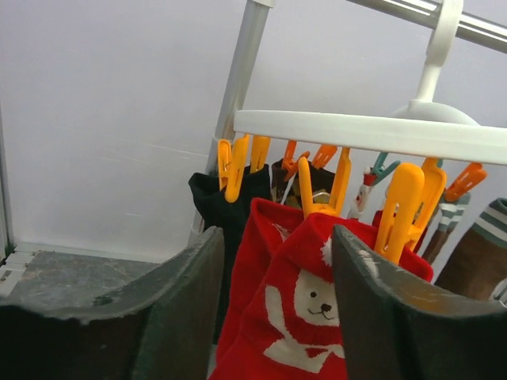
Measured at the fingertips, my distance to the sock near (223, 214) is 18.0 centimeters.
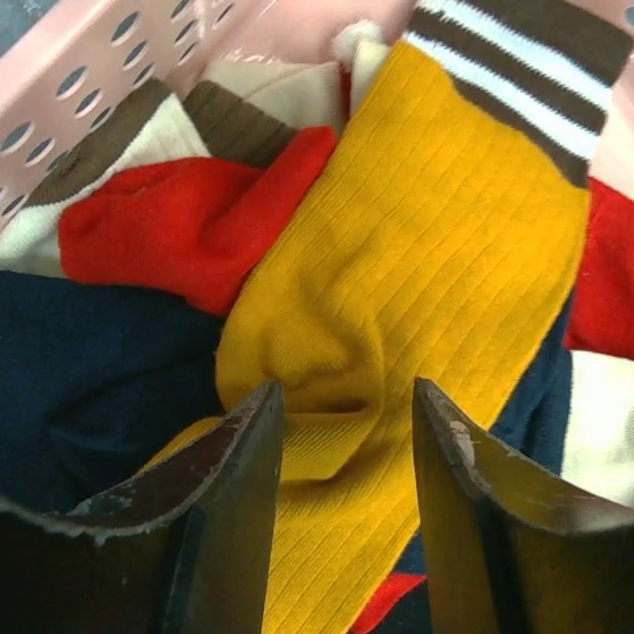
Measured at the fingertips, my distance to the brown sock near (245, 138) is 7.5 centimeters.
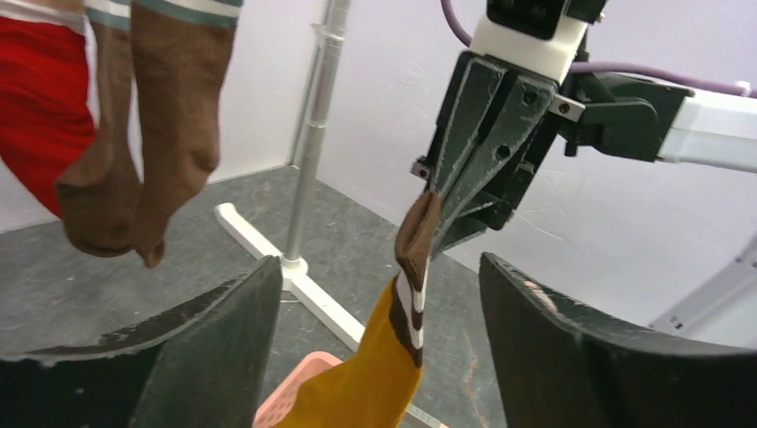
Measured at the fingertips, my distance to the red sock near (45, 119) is 36.9 centimeters.
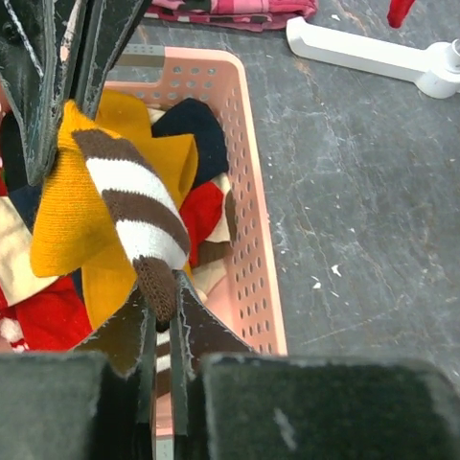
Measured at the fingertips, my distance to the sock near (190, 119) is 24.5 centimeters.
